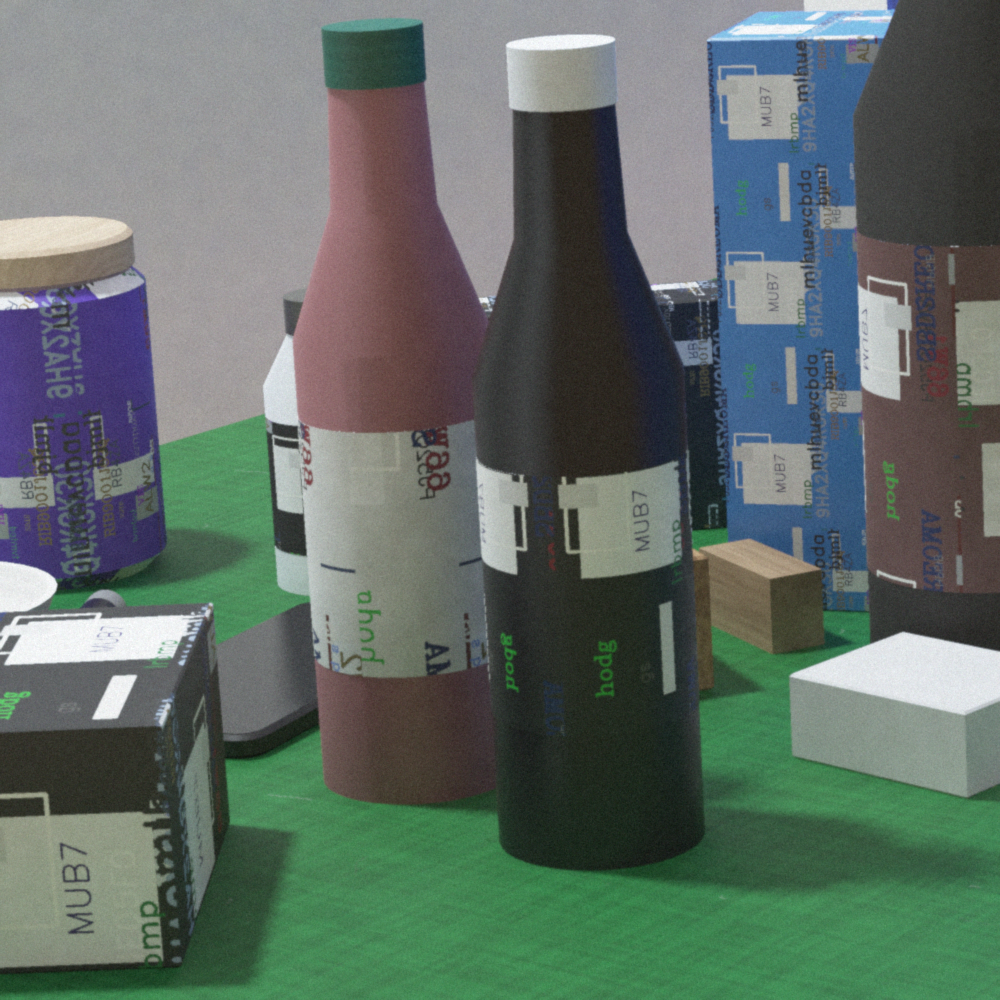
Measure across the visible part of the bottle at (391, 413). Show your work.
Physical size ≈ 23.4 cm
Edge pixels: (385, 18), (397, 803)
Size in the image = √((397 - 385)² + (803 - 18)²) = 785 px
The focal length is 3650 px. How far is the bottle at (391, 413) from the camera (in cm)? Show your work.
Depth = focal length × physical size / size in the image = 3650 × 23.4 / 785 = 108.8 cm
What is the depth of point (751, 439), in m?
1.266
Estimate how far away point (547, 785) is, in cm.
103.0
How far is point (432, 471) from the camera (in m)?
1.074
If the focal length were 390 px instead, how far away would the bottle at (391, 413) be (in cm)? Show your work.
Depth = focal length × physical size / size in the image = 390 × 23.4 / 785 = 11.6 cm
